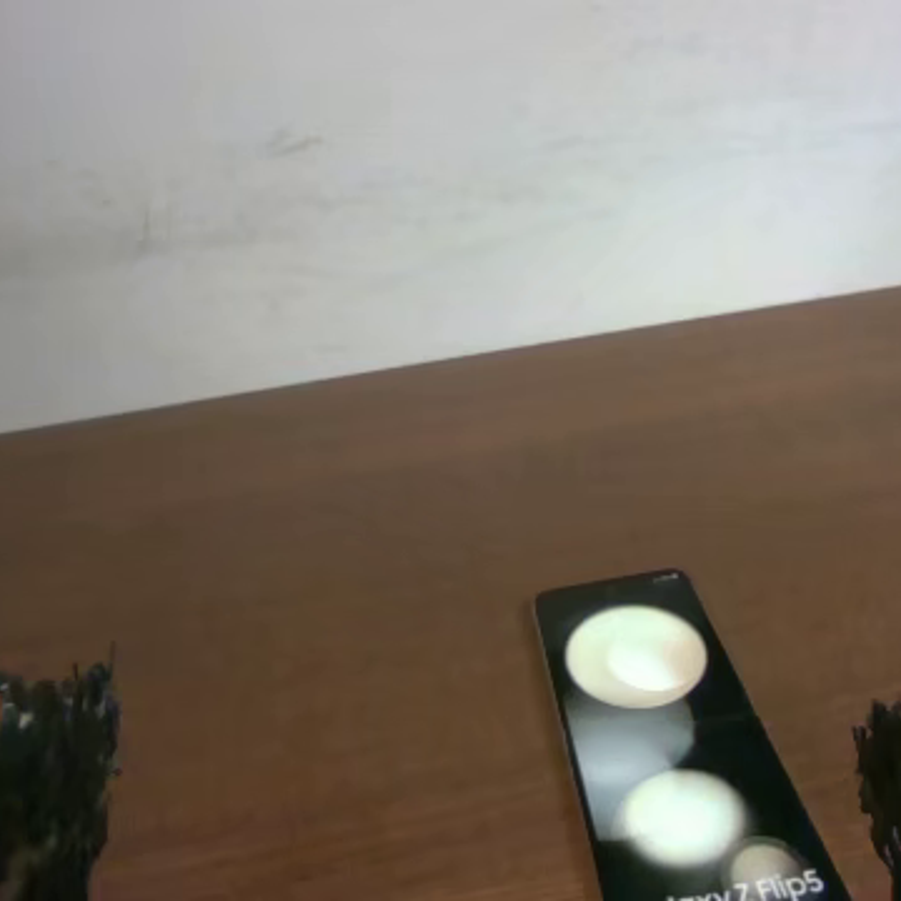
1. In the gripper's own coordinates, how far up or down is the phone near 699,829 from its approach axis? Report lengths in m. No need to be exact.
It's 0.15 m down.
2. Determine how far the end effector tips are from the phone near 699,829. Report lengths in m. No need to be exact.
My estimate: 0.20 m.
